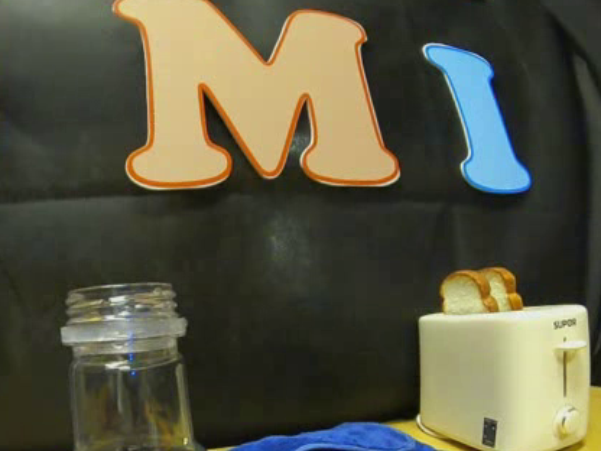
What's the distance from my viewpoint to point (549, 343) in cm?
Roughly 37.3 cm
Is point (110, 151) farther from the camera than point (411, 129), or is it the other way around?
Point (411, 129)
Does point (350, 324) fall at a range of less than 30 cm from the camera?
No
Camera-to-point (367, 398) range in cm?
Roughly 51.6 cm
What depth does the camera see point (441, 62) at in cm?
Roughly 66.8 cm
